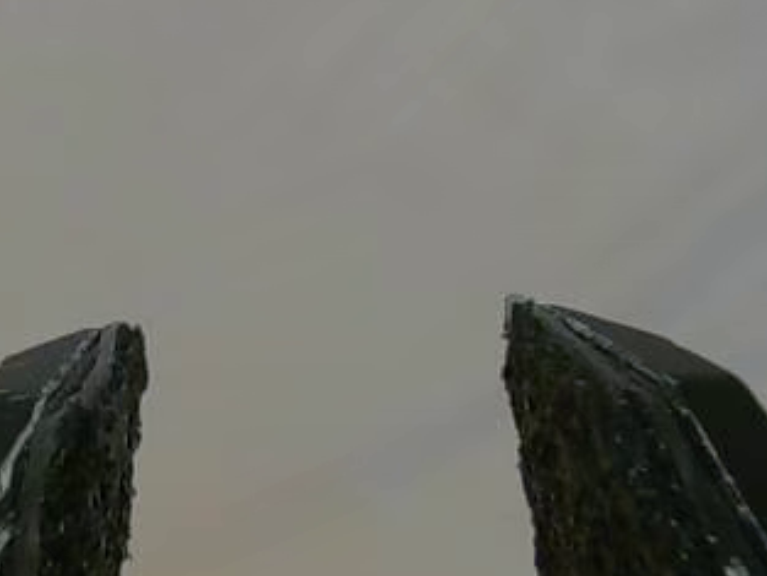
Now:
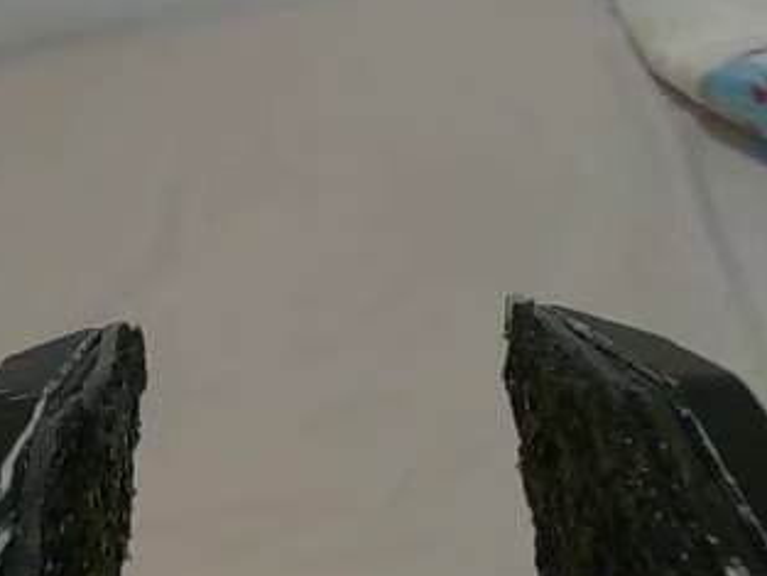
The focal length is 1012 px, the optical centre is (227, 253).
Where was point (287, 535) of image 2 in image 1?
[192, 151]
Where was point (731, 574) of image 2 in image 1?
on the gripper
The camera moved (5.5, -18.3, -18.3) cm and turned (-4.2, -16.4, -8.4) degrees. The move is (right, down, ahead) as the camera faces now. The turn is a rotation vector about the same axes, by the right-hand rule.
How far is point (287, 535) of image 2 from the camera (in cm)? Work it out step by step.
In image 1: (192, 151)
Lens distortion: small
Without the rotation = (192, 151) rotated by (4.2, 16.4, 8.4) degrees = (509, 88)
Disparity in y = 88 - 535 = -447 px
Pixels from centre = 88 - 253 = -165 px
Depth = (focal length * move down - pixels from centre * move ahead) / disparity = (1012 * (-18.3) - (-165) * (-18.3)) / (-447) = (-18519.6 - 3019.5) / (-447) = -21539.1 / (-447) = 48.2 cm
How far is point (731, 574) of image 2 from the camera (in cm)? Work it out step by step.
In image 1: it moves with the camera, so can't triangulate
Depth by eye: about 6.3 cm
